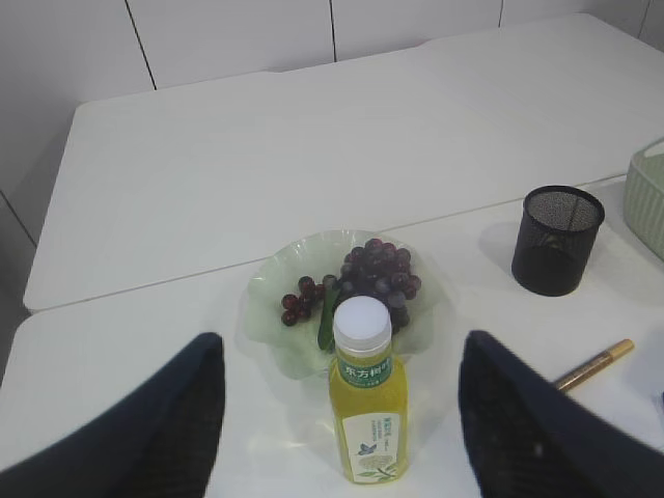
Question: Is the bottle at pixel <365, 414> at a distance of less than 54cm from the tips of the gripper fingers? (yes/no)
Answer: Yes

